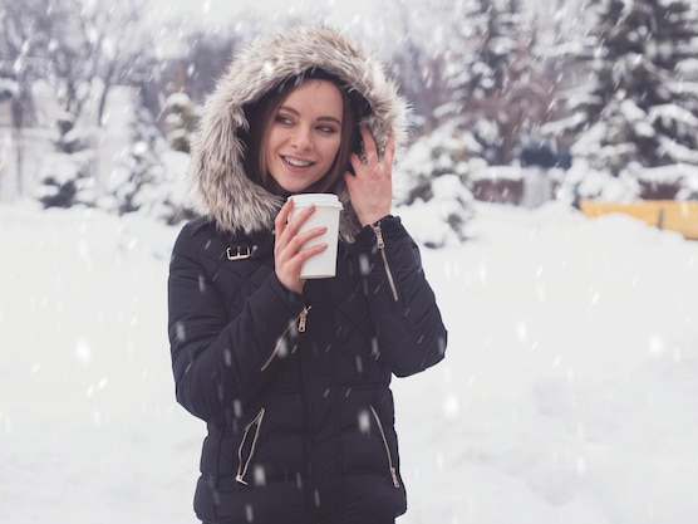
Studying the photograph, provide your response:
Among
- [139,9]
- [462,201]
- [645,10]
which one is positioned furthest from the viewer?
[139,9]

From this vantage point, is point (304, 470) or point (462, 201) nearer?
point (304, 470)

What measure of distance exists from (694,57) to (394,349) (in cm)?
2225

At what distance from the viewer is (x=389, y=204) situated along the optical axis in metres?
1.97

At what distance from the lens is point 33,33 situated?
36.6m

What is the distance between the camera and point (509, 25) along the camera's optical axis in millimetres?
33544

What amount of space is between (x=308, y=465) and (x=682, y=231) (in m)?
15.0

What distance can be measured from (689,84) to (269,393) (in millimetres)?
22240

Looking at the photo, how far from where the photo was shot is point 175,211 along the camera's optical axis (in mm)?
13043

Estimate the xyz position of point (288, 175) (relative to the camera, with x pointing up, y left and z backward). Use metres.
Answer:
(0.22, 0.15, -2.03)

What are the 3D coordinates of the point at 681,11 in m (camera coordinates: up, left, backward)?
(6.74, -8.96, -21.35)

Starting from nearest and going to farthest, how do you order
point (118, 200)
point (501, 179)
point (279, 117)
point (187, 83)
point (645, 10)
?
point (279, 117)
point (118, 200)
point (645, 10)
point (501, 179)
point (187, 83)

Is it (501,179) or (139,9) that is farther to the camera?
(139,9)

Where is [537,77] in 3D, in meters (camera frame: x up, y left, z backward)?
(8.27, -8.46, -35.55)

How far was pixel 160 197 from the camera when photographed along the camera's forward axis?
13.0m

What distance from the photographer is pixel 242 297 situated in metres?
1.93

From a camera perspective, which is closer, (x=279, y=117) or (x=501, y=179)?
(x=279, y=117)

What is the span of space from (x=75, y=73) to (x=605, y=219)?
31250 mm

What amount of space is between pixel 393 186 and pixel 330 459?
0.72 m

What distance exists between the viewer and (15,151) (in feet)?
167

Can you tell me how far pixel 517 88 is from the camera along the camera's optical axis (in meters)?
34.1

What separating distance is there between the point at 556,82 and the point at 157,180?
92.8 ft

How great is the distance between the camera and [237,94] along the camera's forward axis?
6.91 ft
